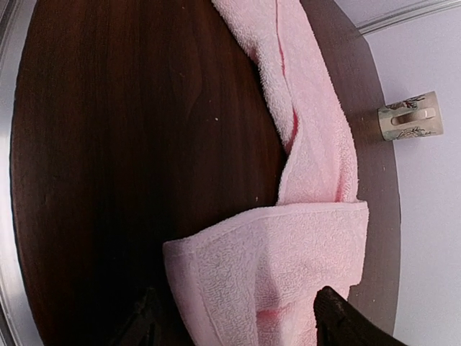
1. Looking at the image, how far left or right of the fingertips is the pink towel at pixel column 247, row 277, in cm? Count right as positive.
0.5
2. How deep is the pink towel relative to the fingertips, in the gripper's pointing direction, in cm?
2.2
